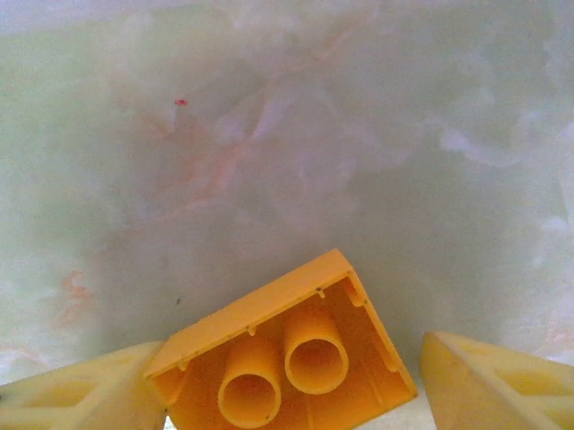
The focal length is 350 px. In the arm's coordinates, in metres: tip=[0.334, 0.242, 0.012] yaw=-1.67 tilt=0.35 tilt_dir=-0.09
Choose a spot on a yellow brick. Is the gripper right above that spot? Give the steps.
Yellow brick: pixel (287, 354)
Going straight down, the gripper lands at: (296, 352)
Error right in the picture ~ -0.002 m
Error up in the picture ~ 0.006 m
Picture right, in the arm's axes = (cos(yaw), sin(yaw)) = (cos(-1.67), sin(-1.67)) = (-0.099, -0.995)
Picture up, in the arm's axes = (-sin(yaw), cos(yaw)) = (0.995, -0.099)
Move = error right * picture right + error up * picture up = -0.002 * (-0.099, -0.995) + 0.006 * (0.995, -0.099) = (0.006, 0.001) m
Target = tip + move = (0.334, 0.242) + (0.006, 0.001) = (0.340, 0.243) m
Length of the move = sqrt(0.006**2 + 0.001**2) = 0.006 m
Lined up (within 0.02 m)? 0.006 < 0.02, so yes
